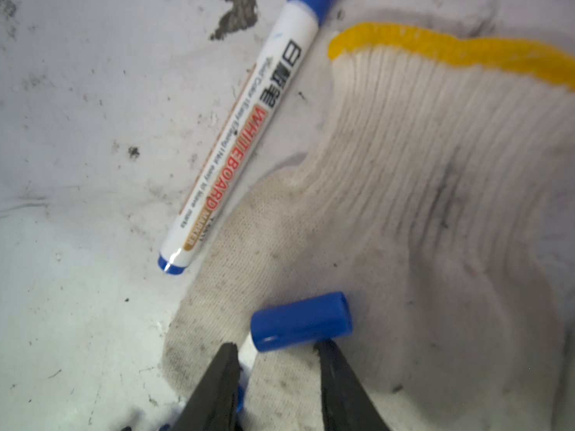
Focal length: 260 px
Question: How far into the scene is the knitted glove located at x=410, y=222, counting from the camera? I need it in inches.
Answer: 3.4 inches

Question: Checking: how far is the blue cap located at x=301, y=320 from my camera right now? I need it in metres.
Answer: 0.091 metres

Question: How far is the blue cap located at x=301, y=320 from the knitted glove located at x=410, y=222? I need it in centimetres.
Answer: 4.7 centimetres

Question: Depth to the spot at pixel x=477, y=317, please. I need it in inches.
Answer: 3.4 inches

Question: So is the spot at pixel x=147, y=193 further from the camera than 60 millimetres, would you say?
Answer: yes

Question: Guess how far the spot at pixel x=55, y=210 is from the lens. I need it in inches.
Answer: 5.1 inches

